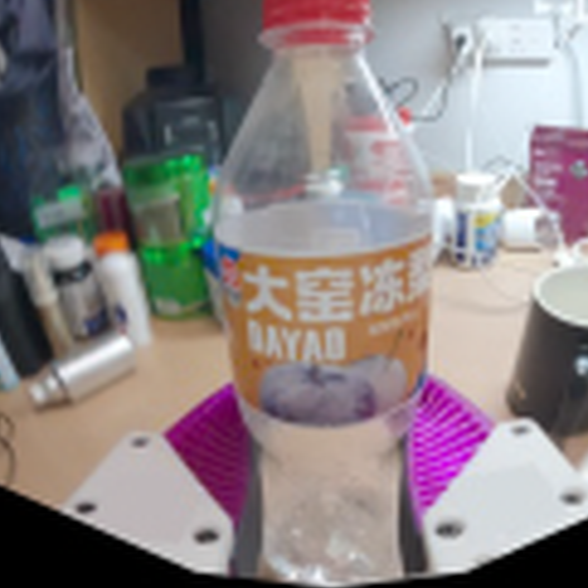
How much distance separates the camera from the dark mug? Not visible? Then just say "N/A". 22 centimeters.
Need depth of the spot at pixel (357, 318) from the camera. 9 centimeters.
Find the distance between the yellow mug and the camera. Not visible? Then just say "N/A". N/A
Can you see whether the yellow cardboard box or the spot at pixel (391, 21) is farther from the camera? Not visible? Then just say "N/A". N/A
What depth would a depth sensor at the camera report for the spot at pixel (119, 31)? 61 centimeters.
